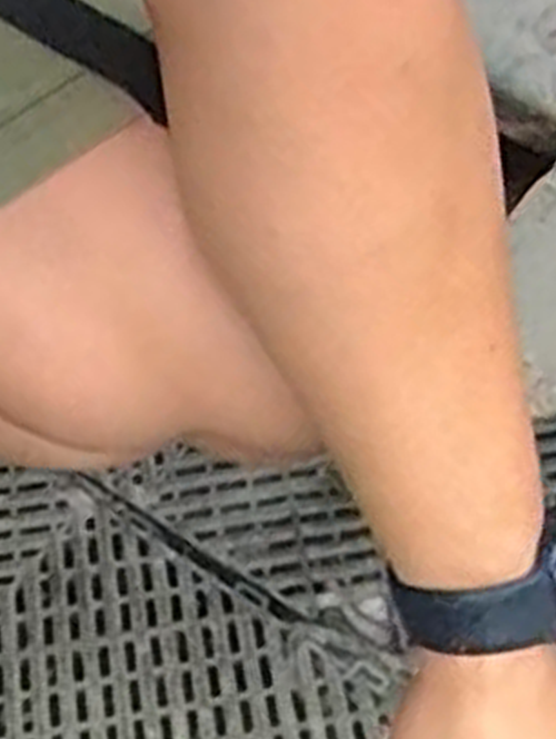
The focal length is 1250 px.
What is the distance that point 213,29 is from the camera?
34.3cm

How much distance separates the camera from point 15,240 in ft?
1.351

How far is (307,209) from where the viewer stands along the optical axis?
352 millimetres

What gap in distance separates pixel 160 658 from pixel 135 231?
295 mm

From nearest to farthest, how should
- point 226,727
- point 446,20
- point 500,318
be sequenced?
point 446,20, point 500,318, point 226,727

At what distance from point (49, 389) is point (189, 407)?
4.8 cm

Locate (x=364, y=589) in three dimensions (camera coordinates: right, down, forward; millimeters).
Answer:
(45, 115, 660)

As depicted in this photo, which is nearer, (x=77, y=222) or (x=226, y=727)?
(x=77, y=222)

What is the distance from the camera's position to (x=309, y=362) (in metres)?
0.382

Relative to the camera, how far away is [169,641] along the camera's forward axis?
0.638 m

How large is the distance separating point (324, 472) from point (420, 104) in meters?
0.366

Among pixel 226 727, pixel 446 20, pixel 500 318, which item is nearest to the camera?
pixel 446 20

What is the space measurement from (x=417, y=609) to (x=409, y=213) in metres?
0.134

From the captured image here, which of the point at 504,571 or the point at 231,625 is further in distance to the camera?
the point at 231,625

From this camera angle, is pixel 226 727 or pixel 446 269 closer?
pixel 446 269

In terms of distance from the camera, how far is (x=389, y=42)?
341 mm

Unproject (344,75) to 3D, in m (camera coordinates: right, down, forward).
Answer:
(0.018, -0.081, 0.341)

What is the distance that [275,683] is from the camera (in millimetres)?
627

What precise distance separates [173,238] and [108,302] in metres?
0.031

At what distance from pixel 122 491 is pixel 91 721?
0.125 metres

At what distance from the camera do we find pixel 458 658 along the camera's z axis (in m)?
0.405

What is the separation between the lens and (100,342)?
0.419 m

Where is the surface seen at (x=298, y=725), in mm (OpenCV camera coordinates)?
(10, 173, 616)
